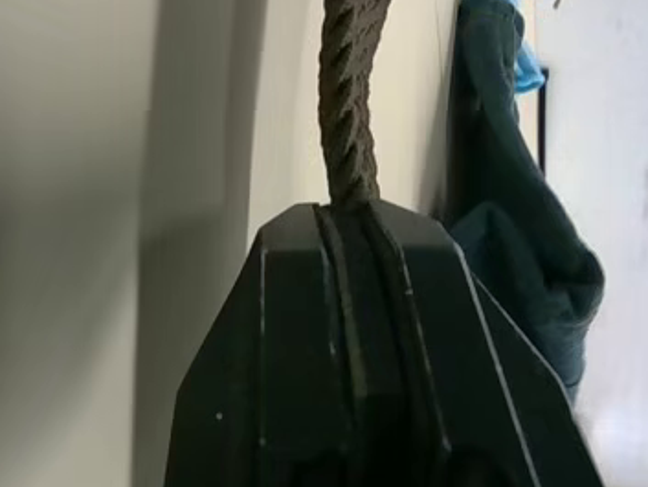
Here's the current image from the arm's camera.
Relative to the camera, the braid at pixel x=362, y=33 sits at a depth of 10 cm.
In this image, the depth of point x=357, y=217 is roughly 9 cm.
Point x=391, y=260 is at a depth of 7 cm.
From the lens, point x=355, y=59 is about 10 cm away.
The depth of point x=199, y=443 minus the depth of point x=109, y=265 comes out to -2 cm.
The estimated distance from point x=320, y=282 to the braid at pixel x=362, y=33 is 4 cm.
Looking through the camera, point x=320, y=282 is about 7 cm away.
